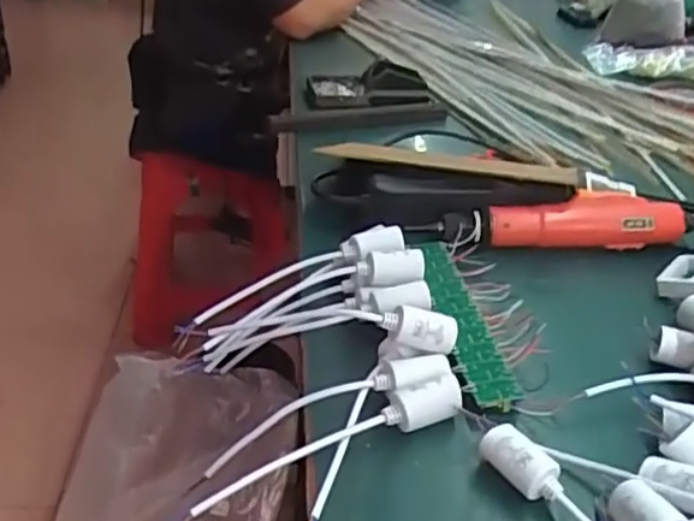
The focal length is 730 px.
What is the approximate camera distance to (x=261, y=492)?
99.3cm

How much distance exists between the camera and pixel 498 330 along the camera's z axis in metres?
0.580

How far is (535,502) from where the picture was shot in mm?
450

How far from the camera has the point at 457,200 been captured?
0.720 m

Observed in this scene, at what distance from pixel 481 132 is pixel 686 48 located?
0.451 m

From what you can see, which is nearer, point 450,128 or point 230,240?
point 450,128

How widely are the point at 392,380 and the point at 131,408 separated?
48.5cm

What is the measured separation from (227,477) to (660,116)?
75.0cm

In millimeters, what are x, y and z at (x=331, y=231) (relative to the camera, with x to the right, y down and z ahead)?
(-17, -32, 796)

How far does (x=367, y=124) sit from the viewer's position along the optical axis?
993mm

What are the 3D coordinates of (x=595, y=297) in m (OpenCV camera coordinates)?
(0.240, 0.036, 0.705)

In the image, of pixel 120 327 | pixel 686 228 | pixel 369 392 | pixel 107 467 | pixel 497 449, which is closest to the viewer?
pixel 497 449

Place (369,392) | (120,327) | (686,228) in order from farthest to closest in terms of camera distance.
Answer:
(120,327) > (686,228) > (369,392)

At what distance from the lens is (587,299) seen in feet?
2.320

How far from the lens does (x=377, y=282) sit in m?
0.598

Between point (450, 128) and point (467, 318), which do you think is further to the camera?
point (450, 128)

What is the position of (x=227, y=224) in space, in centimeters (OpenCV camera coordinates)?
(-32.9, -10.0, 200.3)

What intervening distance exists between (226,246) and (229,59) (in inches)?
22.96

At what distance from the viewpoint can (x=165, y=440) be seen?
89.1 cm

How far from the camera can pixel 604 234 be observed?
2.326 feet

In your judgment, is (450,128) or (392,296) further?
(450,128)

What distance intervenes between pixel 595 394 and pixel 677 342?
0.089m

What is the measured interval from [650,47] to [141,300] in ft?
4.234
